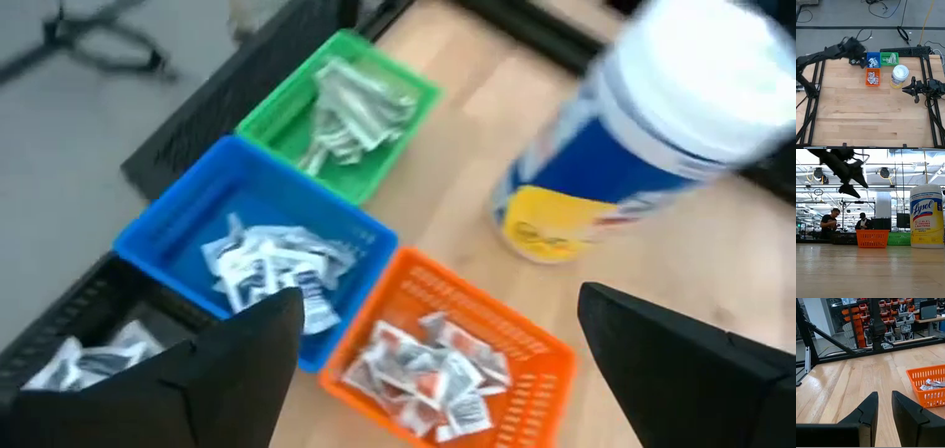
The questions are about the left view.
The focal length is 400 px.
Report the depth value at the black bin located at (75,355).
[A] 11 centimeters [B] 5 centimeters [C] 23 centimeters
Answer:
C
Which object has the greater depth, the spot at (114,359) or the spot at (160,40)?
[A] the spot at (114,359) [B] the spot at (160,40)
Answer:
B
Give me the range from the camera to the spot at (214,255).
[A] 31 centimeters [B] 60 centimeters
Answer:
A
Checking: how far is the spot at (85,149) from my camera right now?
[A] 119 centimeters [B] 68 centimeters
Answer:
A
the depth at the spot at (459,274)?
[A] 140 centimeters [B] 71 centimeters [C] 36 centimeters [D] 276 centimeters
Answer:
C
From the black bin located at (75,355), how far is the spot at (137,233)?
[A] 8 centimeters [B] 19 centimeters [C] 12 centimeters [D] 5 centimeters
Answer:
A
